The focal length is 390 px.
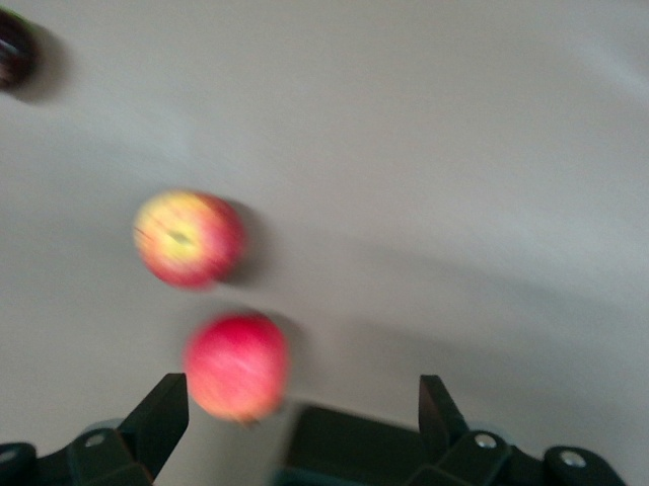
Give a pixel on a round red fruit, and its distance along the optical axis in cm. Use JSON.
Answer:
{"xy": [236, 365], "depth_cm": 27.2}

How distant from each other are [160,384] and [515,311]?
286 mm

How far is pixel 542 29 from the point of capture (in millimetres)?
300

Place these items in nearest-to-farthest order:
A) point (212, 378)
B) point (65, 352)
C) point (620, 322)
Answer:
point (212, 378) → point (620, 322) → point (65, 352)

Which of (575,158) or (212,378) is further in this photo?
(575,158)

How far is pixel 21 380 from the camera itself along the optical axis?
351mm

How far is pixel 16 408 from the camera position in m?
0.355

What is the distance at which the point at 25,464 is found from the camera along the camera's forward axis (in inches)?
3.75

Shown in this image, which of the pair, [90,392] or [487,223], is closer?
[487,223]

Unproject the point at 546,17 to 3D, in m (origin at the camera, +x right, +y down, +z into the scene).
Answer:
(0.167, -0.176, 0.299)

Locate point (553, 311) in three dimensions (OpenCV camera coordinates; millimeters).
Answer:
(187, 53, 324)

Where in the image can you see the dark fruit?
(12,57)

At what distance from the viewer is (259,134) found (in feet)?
1.044

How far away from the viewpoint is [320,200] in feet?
1.057

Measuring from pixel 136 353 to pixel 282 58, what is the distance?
280mm

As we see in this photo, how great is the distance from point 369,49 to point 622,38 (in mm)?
192

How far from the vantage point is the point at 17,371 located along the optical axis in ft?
1.150

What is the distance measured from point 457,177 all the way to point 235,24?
8.44 inches

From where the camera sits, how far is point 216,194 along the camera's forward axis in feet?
1.067
